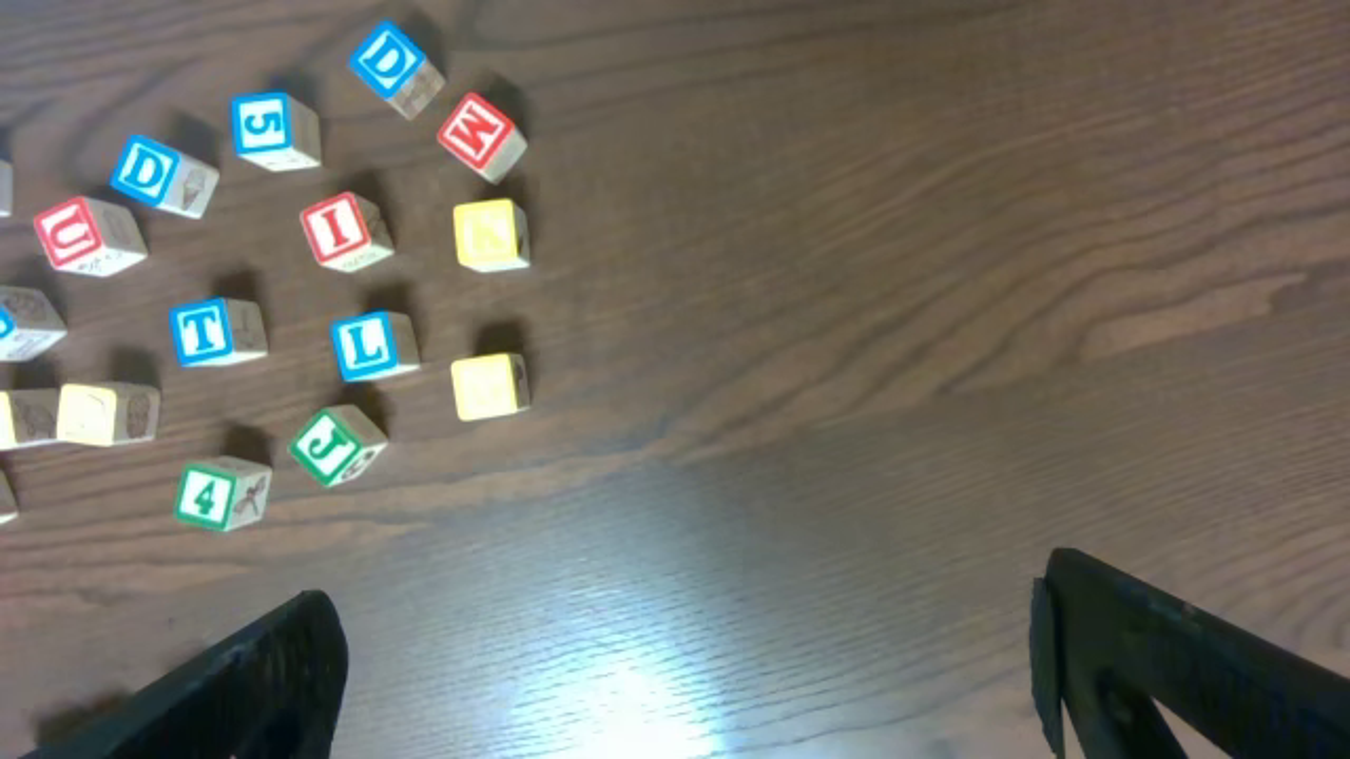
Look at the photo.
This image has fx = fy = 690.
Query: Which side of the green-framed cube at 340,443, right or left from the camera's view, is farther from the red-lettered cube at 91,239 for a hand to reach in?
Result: right
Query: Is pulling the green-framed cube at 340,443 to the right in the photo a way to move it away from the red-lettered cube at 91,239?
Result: yes
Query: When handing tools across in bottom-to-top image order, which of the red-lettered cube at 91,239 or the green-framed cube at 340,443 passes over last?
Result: the red-lettered cube
